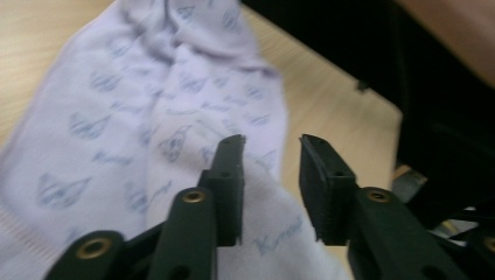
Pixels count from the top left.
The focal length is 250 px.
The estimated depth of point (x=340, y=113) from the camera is 15.6in.
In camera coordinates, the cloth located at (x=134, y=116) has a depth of 9.4in.
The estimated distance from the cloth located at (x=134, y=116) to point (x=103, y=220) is 4.0in.
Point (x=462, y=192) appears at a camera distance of 16.3in.
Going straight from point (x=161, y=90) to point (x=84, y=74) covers 2.9in.
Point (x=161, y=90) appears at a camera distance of 10.7in.
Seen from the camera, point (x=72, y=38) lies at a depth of 10.9in.
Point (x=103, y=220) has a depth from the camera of 6.7in.
